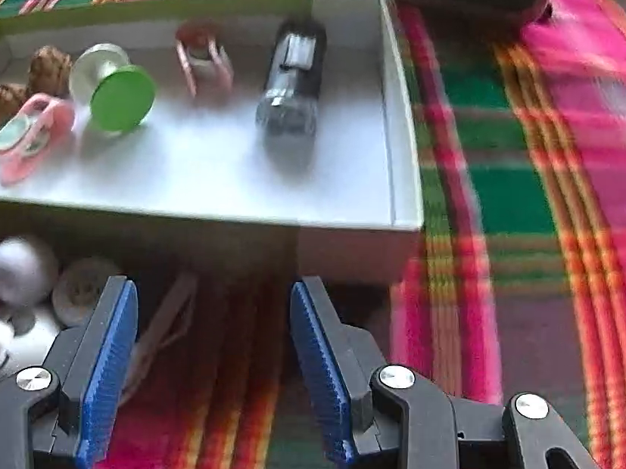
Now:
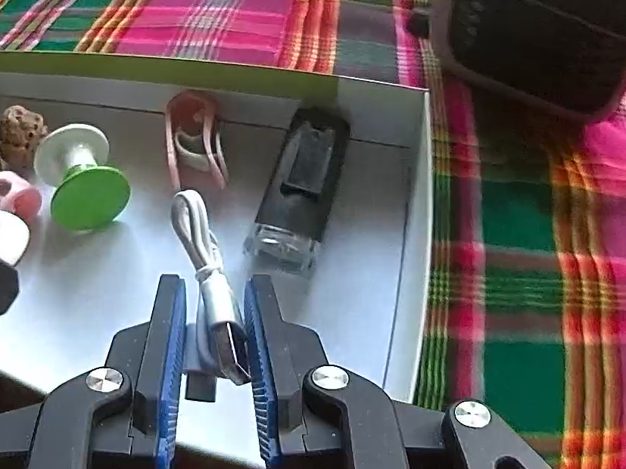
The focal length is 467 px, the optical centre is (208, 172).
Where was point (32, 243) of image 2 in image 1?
[67, 150]
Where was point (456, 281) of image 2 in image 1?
[433, 130]
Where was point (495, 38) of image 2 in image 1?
out of view
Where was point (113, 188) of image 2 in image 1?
[142, 88]
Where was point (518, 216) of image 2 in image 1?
[475, 86]
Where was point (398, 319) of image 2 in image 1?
[393, 155]
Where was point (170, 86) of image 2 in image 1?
[175, 21]
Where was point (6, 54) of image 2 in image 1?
[27, 16]
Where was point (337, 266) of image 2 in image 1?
[333, 127]
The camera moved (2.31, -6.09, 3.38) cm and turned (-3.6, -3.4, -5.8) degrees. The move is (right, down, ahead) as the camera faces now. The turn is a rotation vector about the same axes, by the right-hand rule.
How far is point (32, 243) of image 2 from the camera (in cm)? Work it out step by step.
In image 1: (67, 150)
Lens distortion: too large to triangulate
Depth by eye ≈ 18.9 cm
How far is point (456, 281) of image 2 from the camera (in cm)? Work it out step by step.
In image 1: (433, 130)
Lens distortion: too large to triangulate
Depth by eye ≈ 15.5 cm
